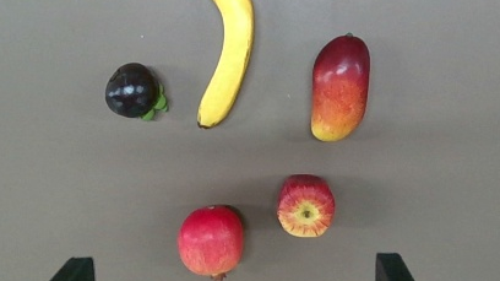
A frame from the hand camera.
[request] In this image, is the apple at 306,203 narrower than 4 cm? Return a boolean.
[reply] false
